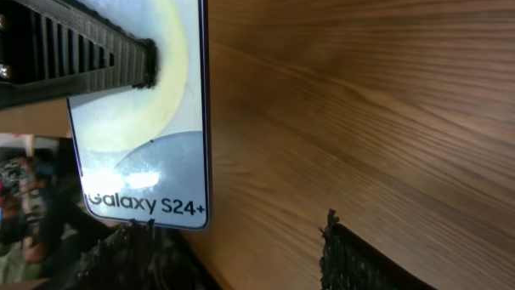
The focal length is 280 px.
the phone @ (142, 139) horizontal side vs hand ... left
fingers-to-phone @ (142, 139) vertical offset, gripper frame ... up: 12 mm
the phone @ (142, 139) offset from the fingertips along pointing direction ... 52 mm
